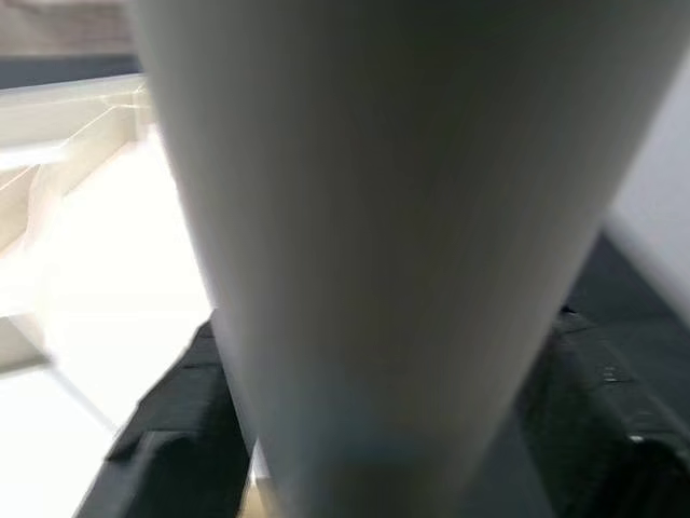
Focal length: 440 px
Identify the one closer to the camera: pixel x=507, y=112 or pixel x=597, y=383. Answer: pixel x=507, y=112
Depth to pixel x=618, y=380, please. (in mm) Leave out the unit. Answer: 63
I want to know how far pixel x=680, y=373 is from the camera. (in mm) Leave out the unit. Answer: 244
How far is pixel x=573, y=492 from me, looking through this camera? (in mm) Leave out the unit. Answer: 65
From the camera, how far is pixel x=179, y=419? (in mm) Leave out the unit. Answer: 60
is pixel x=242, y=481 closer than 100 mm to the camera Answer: yes
